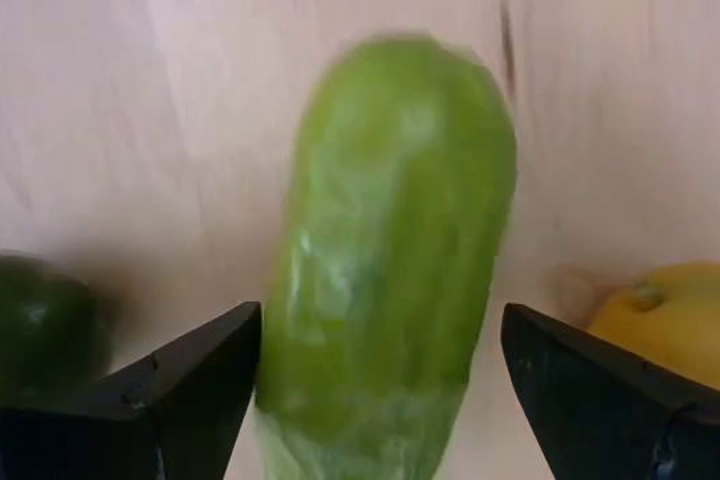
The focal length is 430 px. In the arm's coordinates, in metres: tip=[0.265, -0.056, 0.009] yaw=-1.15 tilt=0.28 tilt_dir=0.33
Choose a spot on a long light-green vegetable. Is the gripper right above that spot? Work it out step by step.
Long light-green vegetable: at (384, 240)
Going straight down, the gripper lands at: (387, 319)
Gap right in the image ≈ -0.005 m
Gap up in the image ≈ 0.022 m
Image right, in the arm's axes = (cos(yaw), sin(yaw)) = (cos(-1.15), sin(-1.15)) = (0.408, -0.913)
Image up, in the arm's axes = (-sin(yaw), cos(yaw)) = (0.913, 0.408)
Move = gap right × image right + gap up × image up = -0.005 × (0.408, -0.913) + 0.022 × (0.913, 0.408) = (0.018, 0.014) m
Target = tip + move = (0.265, -0.056) + (0.018, 0.014) = (0.283, -0.042) m
Distance to move = √(0.018² + 0.014²) = 0.023 m
Lined up (within 0.02 m)? 0.023 ≥ 0.02, so no
